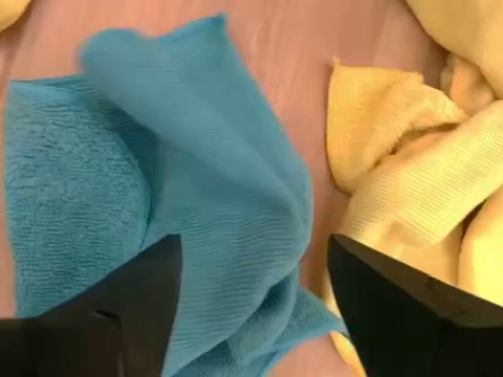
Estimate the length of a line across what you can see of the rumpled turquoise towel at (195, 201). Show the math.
True span ≈ 13.5 cm
Endpoints: (7, 226), (310, 187)
Apparent span = √((310 - 7)² + (226 - 187)²) = 305 px
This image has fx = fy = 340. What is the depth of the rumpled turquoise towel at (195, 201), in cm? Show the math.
Distance from the camera = focal length × true span / apparent span = 340 × 13.5 / 305 = 15.0 cm
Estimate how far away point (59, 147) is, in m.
0.151
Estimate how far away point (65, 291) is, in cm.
15.7
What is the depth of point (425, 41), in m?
0.218
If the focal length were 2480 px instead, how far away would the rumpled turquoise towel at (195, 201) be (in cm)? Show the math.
Distance from the camera = focal length × true span / apparent span = 2480 × 13.5 / 305 = 109.8 cm
